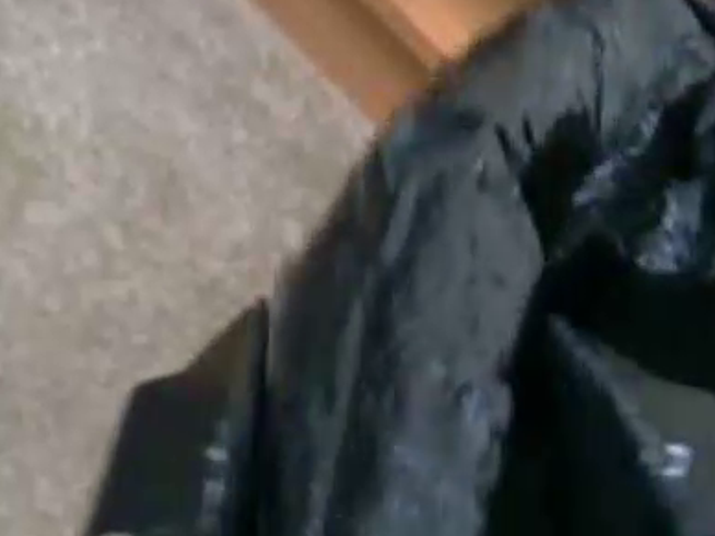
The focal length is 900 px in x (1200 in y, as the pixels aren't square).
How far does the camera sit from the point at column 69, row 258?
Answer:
44.5 cm
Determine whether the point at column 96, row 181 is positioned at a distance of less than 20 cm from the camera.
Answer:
no
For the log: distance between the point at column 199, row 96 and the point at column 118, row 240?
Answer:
11.5 cm
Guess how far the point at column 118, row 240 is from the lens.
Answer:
46.7 cm
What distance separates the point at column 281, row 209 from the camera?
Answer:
54.3 cm
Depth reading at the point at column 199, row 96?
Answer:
55.6 cm
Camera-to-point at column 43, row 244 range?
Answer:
44.1 cm
